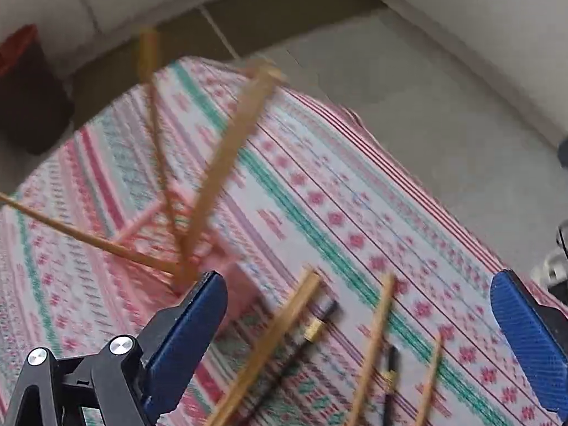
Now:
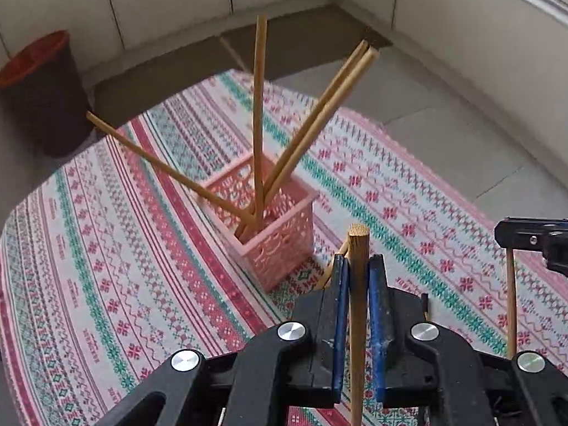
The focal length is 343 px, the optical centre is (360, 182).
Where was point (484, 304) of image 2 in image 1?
[465, 357]
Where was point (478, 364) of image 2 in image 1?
on the gripper
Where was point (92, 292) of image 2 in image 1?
[50, 328]
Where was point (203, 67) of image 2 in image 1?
[184, 44]
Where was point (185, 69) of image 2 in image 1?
[164, 48]
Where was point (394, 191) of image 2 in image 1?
[364, 212]
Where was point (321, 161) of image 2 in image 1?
[277, 172]
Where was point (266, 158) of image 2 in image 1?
[182, 200]
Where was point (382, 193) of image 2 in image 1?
[349, 214]
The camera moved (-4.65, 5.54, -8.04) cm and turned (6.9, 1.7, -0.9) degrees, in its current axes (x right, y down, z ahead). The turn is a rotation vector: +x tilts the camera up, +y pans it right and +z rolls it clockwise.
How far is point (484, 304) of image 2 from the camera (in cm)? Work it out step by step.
Same point in image 1: (465, 357)
Lens distortion: too large to triangulate
Estimated depth ≈ 31.6 cm
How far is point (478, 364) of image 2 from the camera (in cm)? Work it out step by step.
Same point in image 1: it moves with the camera, so can't triangulate
Estimated depth ≈ 6.4 cm
